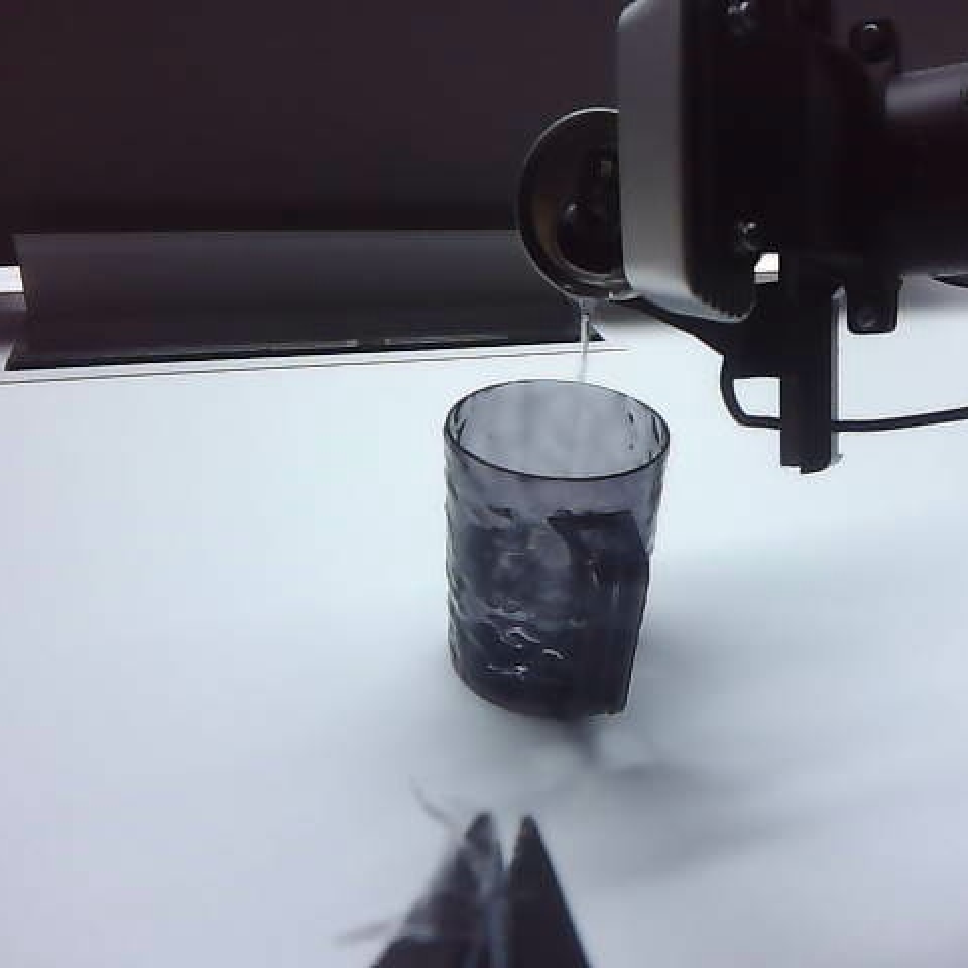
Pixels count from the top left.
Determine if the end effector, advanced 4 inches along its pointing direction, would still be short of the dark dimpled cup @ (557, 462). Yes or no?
yes
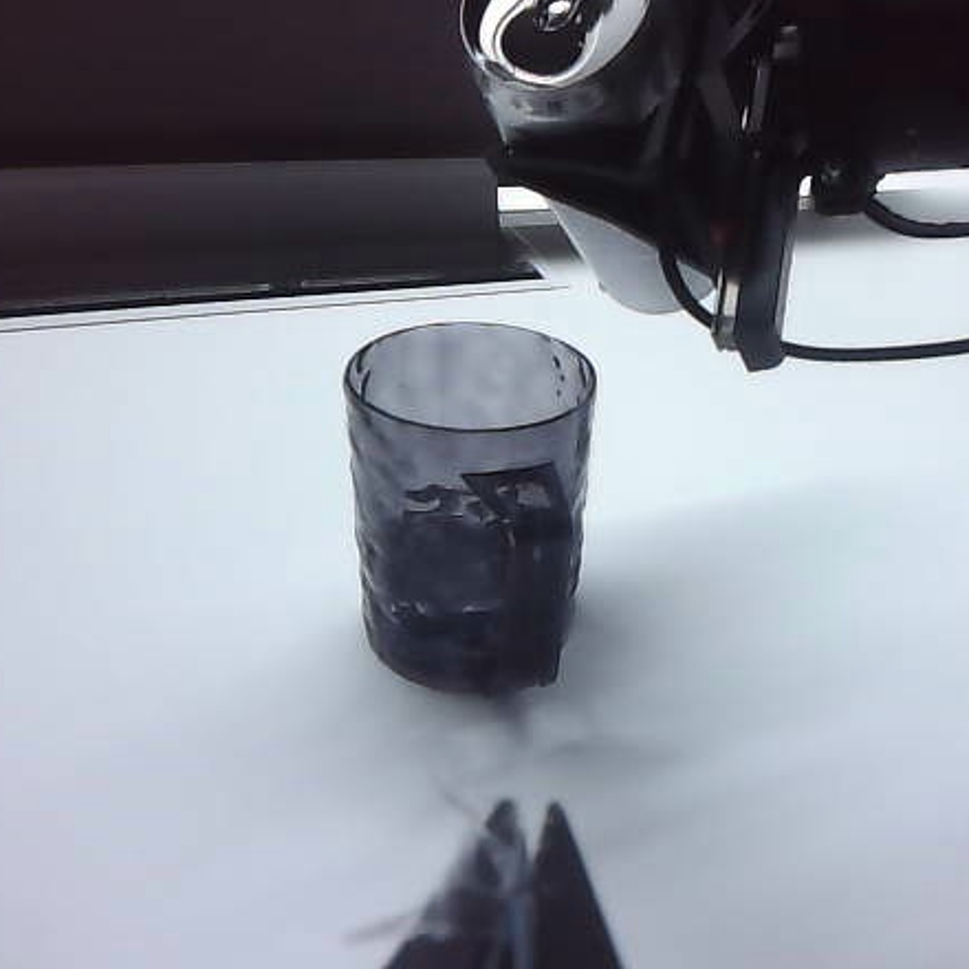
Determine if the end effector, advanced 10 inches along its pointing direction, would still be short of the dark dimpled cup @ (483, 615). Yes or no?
no
